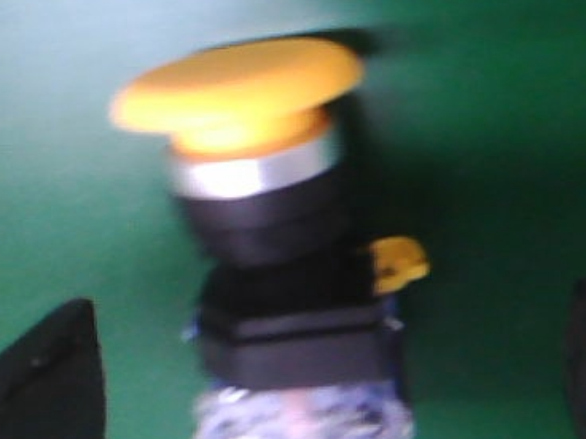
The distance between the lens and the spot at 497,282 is 17.6 centimetres.
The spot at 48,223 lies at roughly 17.6 centimetres from the camera.
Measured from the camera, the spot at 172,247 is 17.5 centimetres away.
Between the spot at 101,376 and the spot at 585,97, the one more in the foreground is the spot at 101,376.
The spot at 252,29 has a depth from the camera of 16.0 centimetres.
